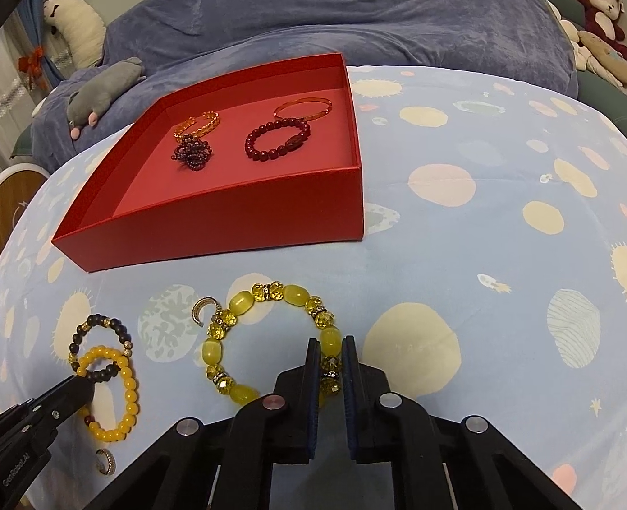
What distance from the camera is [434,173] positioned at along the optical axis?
182 millimetres

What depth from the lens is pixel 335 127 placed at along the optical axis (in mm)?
235

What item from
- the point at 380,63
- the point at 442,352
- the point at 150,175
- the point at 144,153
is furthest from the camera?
the point at 380,63

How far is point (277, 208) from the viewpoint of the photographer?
13.5cm

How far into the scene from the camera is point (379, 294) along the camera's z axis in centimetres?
13.6

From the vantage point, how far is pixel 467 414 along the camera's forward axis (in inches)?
3.69

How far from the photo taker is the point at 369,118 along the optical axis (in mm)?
240

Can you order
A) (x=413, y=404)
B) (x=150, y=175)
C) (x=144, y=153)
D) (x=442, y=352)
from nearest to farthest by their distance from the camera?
(x=413, y=404)
(x=442, y=352)
(x=150, y=175)
(x=144, y=153)

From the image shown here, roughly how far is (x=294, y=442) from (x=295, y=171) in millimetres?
182

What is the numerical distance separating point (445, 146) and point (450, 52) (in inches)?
28.03

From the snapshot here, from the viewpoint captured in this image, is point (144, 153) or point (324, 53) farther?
point (324, 53)

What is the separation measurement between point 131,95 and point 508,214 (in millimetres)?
1217

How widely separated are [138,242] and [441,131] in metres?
0.26

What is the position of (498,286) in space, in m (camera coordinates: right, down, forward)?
(0.099, 0.015, 0.125)

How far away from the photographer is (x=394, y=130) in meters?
0.22

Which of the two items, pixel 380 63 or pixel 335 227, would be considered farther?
pixel 380 63

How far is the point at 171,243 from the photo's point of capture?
159 millimetres

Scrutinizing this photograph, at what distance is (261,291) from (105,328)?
12.7cm

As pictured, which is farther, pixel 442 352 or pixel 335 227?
pixel 335 227

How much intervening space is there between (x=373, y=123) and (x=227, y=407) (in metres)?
0.24

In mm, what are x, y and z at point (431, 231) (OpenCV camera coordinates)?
(68, -15, 153)

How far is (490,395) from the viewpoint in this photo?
0.314 ft

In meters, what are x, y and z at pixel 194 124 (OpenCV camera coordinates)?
(-0.153, -0.169, 0.308)
